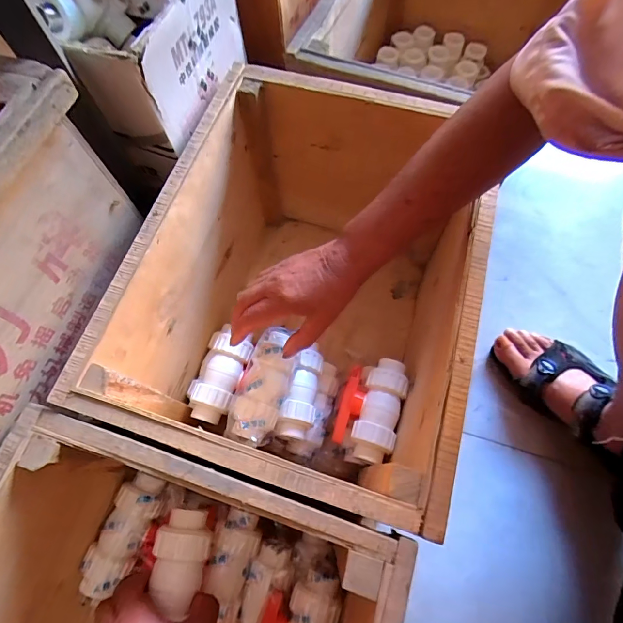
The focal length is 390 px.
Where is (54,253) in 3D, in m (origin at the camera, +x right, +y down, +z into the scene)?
(-0.221, -0.050, 0.332)

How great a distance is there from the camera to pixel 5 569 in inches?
12.51

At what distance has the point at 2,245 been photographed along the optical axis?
0.285 meters

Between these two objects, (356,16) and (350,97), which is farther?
(356,16)

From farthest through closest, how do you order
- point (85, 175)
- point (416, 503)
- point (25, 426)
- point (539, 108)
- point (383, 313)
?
point (383, 313)
point (85, 175)
point (25, 426)
point (416, 503)
point (539, 108)

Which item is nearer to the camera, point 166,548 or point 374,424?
point 166,548

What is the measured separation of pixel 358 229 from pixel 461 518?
40.2cm

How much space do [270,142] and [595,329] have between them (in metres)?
0.548

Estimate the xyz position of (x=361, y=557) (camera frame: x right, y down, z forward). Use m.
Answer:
(0.033, 0.163, 0.257)

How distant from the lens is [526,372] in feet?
1.705

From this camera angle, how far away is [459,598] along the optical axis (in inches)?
18.47

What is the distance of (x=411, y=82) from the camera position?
0.442m

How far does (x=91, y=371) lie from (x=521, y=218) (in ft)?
2.198

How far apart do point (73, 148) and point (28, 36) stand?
0.078 m

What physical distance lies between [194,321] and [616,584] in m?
0.594

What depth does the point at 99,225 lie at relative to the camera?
376 millimetres

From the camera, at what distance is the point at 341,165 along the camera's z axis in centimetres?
51.6

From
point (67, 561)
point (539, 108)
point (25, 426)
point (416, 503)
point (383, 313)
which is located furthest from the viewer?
point (383, 313)

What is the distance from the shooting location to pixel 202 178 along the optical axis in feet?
1.389

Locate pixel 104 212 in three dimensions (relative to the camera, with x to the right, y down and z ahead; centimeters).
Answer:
(-20.3, -9.7, 37.9)

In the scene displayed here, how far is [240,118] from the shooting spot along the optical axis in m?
0.461

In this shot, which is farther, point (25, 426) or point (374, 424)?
point (374, 424)

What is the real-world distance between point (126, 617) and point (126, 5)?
26.80 inches
